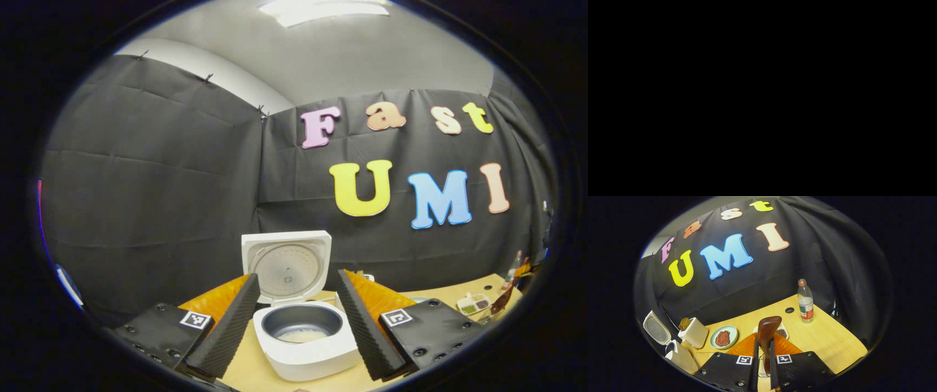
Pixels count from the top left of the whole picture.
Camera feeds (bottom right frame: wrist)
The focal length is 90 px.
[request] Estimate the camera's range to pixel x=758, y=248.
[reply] Looks like 20.5 inches.
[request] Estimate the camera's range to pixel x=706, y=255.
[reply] Looks like 19.1 inches.
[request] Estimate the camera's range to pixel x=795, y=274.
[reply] Looks like 24.1 inches.
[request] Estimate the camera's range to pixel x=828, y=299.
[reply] Looks like 21.2 inches.
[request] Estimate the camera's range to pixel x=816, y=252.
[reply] Looks like 18.8 inches.
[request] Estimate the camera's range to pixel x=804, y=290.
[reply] Looks like 11.2 inches.
